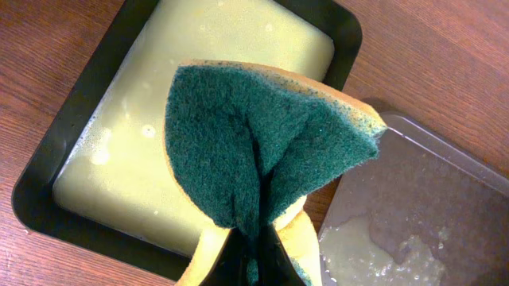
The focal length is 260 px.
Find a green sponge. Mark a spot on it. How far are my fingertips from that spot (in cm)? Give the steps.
Where the fingertips would meet: pixel (252, 235), depth ≈ 9.5 cm
Green sponge: pixel (264, 141), depth ≈ 8.6 cm
Ahead = object depth − fingertip depth = 8.6 − 9.5 = -0.9 cm
Right of the fingertips ≈ 0.4 cm
Down from the fingertips ≈ -3.4 cm
Distance = √(ahead² + right² + down²) = √((-0.9)² + 0.4² + (-3.4)²) = 3.5 cm
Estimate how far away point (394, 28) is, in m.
0.302
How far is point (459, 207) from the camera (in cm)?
31.0
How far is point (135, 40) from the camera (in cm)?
22.9
